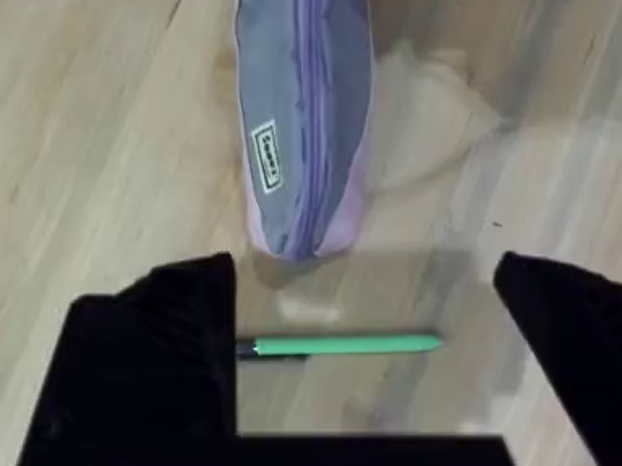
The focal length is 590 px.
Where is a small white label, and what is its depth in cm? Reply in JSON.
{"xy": [269, 156], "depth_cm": 34.2}
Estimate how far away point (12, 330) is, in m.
0.41
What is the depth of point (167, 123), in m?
0.42
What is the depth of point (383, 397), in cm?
37.0
